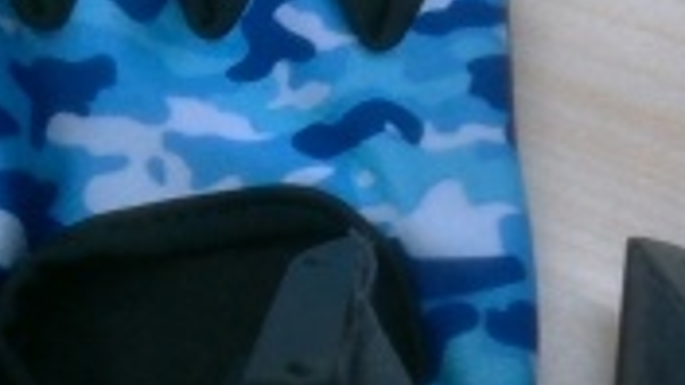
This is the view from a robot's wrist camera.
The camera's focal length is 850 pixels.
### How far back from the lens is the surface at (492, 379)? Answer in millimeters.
107mm.

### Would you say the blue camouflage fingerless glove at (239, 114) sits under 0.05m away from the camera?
No.

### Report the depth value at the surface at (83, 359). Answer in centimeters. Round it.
10cm.

